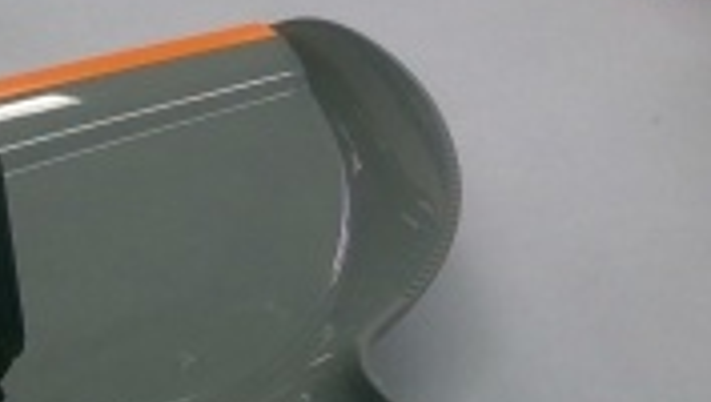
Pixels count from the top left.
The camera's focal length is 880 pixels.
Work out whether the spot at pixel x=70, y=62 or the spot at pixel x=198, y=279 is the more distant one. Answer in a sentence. Of the spot at pixel x=70, y=62 and the spot at pixel x=198, y=279, the more distant from the viewpoint is the spot at pixel x=70, y=62.
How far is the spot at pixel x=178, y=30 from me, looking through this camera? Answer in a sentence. The spot at pixel x=178, y=30 has a depth from the camera of 29 centimetres.
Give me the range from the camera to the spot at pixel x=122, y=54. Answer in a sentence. The scene depth at the spot at pixel x=122, y=54 is 27 centimetres.
